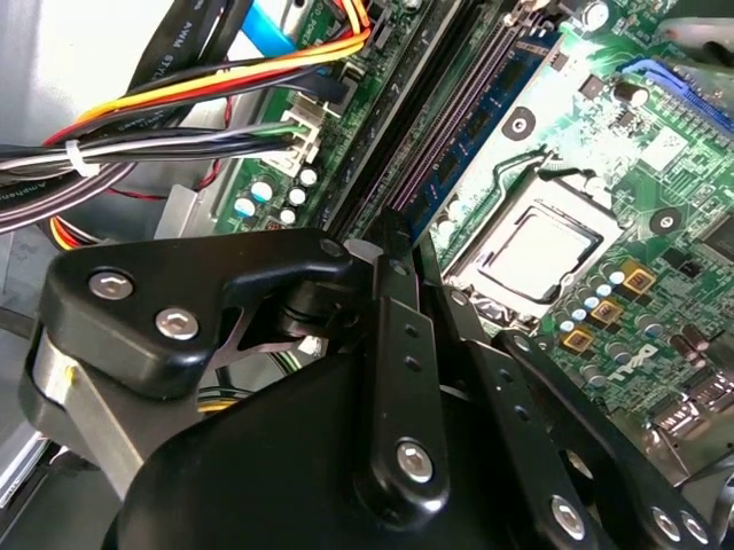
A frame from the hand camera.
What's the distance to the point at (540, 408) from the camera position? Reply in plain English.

The depth at the point at (540, 408) is 112 mm.

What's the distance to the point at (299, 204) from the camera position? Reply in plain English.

The depth at the point at (299, 204) is 166 mm.

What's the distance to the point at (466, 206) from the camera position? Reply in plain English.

The depth at the point at (466, 206) is 177 mm.

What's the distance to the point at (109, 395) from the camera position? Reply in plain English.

The depth at the point at (109, 395) is 68 mm.

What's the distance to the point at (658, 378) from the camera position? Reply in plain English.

The depth at the point at (658, 378) is 224 mm.

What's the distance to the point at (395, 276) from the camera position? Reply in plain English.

The depth at the point at (395, 276) is 124 mm.

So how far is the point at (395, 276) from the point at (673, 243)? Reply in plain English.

The point at (673, 243) lies at a distance from the point at (395, 276) of about 133 mm.

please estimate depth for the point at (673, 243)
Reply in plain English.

Measured from the camera, the point at (673, 243) is 184 mm away.

